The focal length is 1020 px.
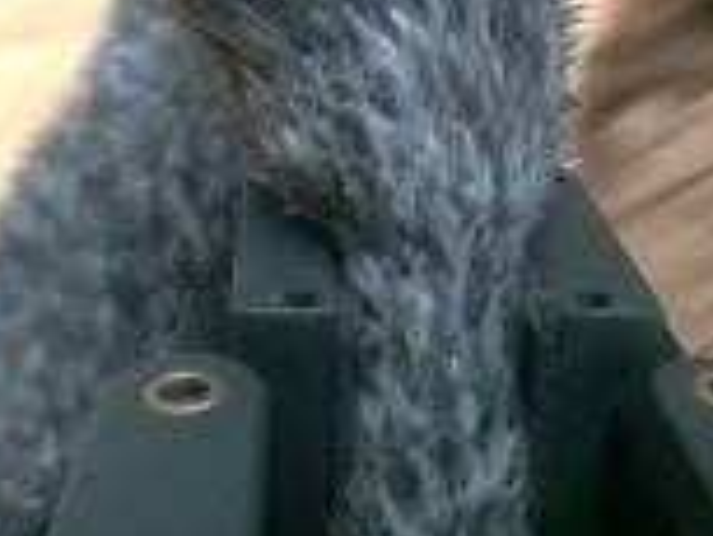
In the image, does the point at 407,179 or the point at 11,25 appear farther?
the point at 11,25

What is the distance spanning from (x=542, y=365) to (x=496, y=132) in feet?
0.067

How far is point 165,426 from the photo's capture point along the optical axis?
0.070 metres

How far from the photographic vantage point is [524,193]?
89mm

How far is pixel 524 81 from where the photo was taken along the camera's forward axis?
0.294 feet

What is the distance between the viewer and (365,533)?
0.081 m

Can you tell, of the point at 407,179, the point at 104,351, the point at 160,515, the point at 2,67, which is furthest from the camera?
the point at 2,67

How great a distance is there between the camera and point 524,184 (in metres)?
0.089

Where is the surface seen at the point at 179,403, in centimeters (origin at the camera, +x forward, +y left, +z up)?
(7.6, 1.3, -1.0)

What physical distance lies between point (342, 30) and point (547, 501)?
0.141 feet

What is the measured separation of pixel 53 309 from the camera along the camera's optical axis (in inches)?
4.98

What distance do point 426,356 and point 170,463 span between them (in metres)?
0.025

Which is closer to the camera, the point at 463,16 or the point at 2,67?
the point at 463,16

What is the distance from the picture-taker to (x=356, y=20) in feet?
0.284

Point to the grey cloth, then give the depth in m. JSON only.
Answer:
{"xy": [379, 48], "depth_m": 0.086}

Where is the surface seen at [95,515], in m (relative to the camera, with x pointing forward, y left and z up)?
(0.062, 0.016, -0.015)

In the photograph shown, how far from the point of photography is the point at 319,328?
7.9 centimetres
